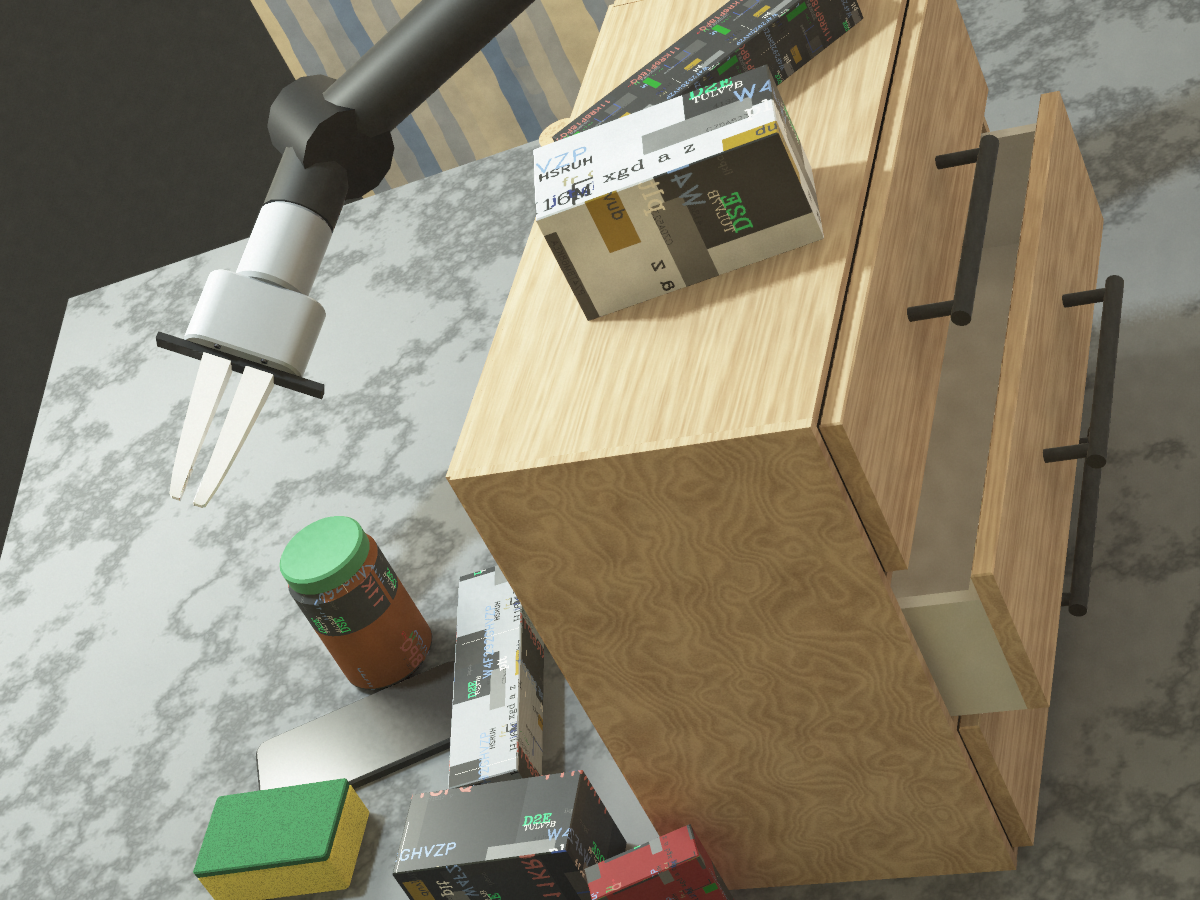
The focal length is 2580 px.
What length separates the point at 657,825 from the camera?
1.51 meters

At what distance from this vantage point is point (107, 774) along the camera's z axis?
6.060 ft

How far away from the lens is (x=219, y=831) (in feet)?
5.58

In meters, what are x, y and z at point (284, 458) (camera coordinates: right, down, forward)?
(-0.250, 0.007, 2.044)

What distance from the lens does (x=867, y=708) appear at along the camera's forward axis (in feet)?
4.58

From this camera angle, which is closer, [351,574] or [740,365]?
[740,365]

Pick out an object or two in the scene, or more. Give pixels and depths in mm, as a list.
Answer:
- sponge [282, 841]: 1670 mm
- jar [355, 602]: 1739 mm

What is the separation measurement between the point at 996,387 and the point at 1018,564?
0.24m

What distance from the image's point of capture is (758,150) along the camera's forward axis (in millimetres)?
1324

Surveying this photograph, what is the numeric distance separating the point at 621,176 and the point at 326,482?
711 millimetres

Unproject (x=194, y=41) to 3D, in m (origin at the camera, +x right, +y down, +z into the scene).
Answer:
(-0.725, -0.730, 4.617)

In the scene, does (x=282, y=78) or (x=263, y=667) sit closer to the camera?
(x=263, y=667)

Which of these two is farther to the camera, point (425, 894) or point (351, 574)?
point (351, 574)

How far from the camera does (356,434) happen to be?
202.9 cm

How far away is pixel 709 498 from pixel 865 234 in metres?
0.17

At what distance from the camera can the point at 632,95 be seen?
146.6 centimetres

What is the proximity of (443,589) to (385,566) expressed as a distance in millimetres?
99

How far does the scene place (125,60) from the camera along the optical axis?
4.67m
